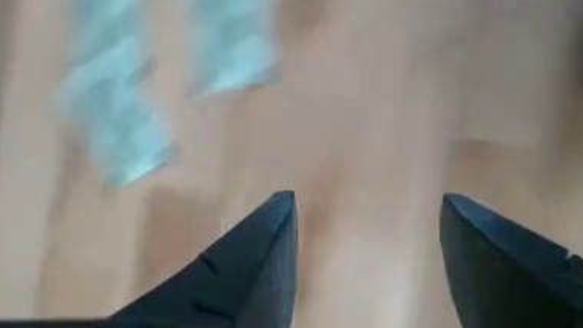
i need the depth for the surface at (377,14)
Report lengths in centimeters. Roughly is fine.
22 centimeters
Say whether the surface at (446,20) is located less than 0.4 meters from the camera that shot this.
yes
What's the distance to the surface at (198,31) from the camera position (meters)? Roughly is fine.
0.24 meters
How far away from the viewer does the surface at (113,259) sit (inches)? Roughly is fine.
10 inches
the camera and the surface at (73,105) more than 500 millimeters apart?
no
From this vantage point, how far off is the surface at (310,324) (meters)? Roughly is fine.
0.23 meters
